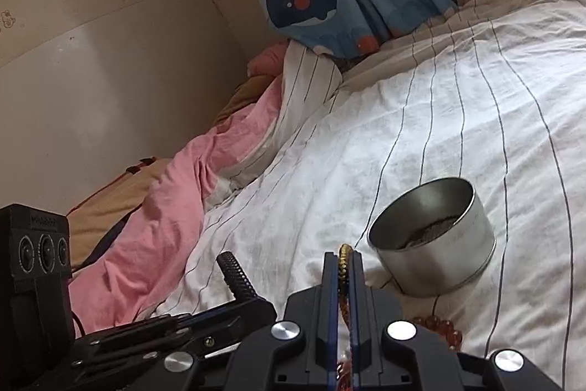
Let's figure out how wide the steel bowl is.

8.7 cm

